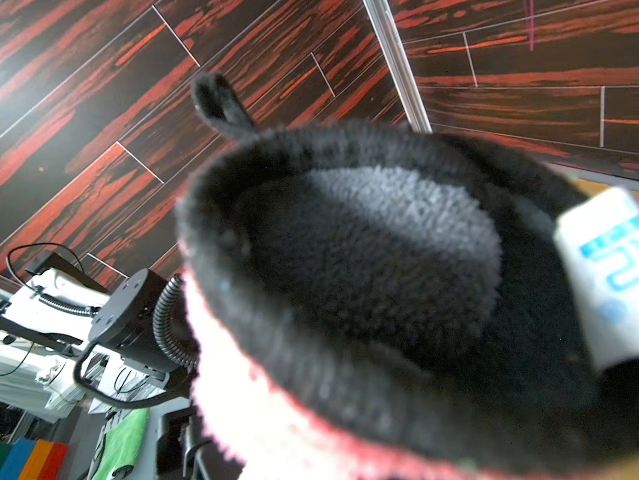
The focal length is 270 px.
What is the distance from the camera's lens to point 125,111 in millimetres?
566

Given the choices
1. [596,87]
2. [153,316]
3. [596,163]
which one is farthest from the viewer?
[596,163]

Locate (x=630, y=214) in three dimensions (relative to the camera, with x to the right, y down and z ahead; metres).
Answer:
(0.066, -0.005, 0.053)

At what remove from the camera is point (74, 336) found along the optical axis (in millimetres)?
332

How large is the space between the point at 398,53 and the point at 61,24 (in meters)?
0.695

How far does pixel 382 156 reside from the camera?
0.194 feet

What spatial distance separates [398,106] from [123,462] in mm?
1127

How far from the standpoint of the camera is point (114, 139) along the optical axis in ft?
1.898

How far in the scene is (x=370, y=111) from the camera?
29.79 inches

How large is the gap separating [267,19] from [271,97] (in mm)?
144

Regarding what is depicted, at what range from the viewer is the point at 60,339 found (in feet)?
1.180

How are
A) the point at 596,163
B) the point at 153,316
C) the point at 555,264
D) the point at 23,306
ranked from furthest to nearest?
1. the point at 596,163
2. the point at 23,306
3. the point at 153,316
4. the point at 555,264

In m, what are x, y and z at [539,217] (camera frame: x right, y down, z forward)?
(0.055, -0.005, 0.064)

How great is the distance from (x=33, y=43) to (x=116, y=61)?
0.113 metres

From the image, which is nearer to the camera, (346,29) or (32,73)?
(32,73)

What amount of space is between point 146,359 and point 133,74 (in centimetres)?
56.1

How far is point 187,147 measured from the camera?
24.94 inches

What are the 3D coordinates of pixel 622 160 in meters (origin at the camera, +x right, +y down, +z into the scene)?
(0.510, -0.125, 0.423)

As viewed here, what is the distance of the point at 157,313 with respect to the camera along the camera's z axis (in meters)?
0.194

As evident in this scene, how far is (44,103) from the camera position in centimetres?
52.2

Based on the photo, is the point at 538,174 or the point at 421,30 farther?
the point at 421,30

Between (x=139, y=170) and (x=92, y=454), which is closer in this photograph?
(x=139, y=170)

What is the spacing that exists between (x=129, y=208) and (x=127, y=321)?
0.545m
